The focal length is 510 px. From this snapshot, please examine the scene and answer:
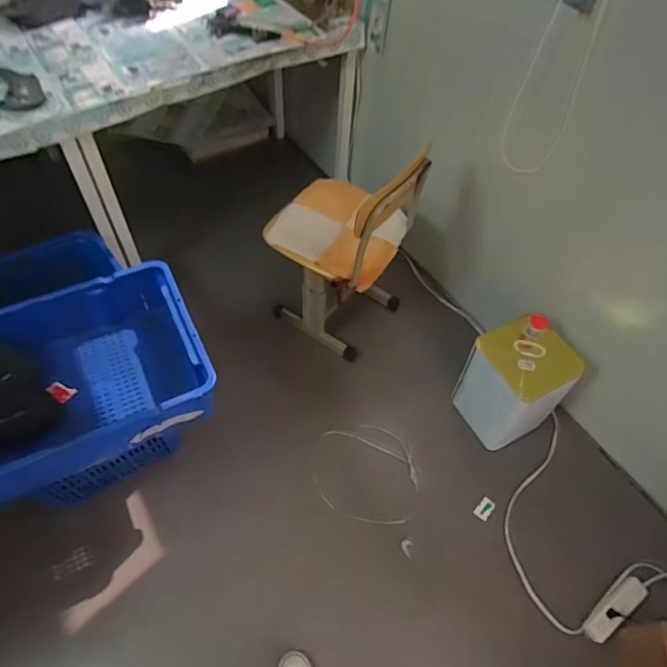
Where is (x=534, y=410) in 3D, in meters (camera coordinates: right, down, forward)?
(0.650, 0.250, 1.662)

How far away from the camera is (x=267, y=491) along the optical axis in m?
2.109

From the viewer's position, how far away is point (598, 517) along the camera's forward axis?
174.4 centimetres

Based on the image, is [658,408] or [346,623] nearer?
[658,408]

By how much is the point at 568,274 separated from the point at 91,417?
150.3 cm

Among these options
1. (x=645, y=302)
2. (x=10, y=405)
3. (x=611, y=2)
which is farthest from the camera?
(x=645, y=302)

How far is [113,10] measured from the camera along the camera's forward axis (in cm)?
176.8

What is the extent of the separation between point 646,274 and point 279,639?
1801mm

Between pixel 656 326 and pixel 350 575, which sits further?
pixel 350 575

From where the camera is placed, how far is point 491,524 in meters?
1.701

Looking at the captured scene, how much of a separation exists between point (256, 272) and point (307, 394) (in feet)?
1.875

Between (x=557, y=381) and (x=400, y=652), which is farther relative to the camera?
(x=400, y=652)

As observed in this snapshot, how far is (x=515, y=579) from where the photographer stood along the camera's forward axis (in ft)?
5.354

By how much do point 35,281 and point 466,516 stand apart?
5.459 feet

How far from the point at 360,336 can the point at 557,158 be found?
97.2cm

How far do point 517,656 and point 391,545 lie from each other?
20.62 inches

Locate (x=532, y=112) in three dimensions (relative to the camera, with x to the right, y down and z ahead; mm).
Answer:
(543, -603, 1394)

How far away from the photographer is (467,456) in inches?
72.18

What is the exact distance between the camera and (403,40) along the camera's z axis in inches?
71.53

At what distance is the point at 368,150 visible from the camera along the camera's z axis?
7.321 feet

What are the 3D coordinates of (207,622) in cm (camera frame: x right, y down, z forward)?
(-48.7, 111.3, 197.3)

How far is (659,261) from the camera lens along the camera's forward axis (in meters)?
1.469

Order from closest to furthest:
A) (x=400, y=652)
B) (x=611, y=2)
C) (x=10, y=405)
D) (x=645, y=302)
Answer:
(x=611, y=2)
(x=10, y=405)
(x=645, y=302)
(x=400, y=652)
